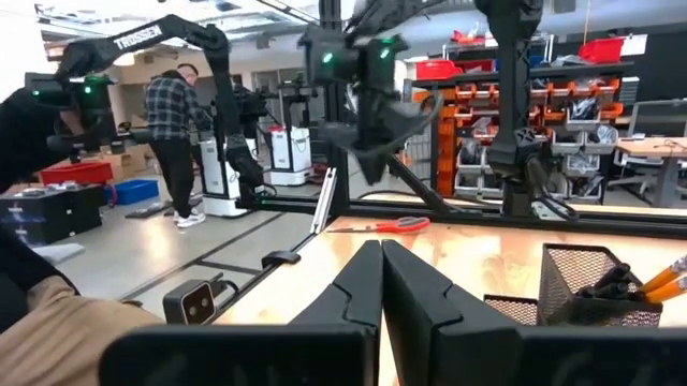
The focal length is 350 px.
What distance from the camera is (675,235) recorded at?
56.6cm

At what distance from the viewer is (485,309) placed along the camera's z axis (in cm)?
6.1

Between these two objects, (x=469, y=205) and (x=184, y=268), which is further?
(x=184, y=268)

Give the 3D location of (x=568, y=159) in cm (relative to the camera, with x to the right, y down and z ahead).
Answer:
(130.1, -20.2, 199.8)

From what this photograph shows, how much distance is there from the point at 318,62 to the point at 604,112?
2.103 m

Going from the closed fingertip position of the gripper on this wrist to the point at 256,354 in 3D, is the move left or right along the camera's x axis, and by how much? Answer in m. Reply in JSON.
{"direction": "left", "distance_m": 0.019}

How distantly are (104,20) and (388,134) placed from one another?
17.459ft

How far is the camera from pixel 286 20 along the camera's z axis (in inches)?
178.60

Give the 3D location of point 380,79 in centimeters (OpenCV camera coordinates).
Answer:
(4.8, -15.8, 47.8)

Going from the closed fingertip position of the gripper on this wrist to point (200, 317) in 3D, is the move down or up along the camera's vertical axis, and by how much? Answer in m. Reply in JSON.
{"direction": "down", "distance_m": 0.122}

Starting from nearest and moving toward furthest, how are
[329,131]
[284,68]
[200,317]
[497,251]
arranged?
1. [200,317]
2. [329,131]
3. [497,251]
4. [284,68]

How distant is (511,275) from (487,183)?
1.940 metres

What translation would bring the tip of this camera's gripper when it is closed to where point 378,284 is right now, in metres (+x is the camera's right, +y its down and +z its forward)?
(-0.004, 0.001, -0.036)

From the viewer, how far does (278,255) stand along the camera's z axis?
0.563 metres

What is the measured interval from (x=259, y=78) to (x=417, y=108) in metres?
4.726

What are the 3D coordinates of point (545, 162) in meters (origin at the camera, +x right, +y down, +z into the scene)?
(0.370, -0.058, 0.633)

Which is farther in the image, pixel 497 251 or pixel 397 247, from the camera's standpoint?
pixel 497 251

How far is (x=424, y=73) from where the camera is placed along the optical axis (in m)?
2.606

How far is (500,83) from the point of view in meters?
0.595

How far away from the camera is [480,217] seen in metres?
0.671

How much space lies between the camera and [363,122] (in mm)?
494

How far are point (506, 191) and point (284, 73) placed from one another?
178.83 inches

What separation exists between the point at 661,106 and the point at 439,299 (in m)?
4.377

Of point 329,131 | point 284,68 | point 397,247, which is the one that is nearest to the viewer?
point 397,247

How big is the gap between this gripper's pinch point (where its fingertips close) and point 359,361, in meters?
0.076

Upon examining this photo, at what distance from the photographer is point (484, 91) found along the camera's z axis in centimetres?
233.2

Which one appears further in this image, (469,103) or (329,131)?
(469,103)
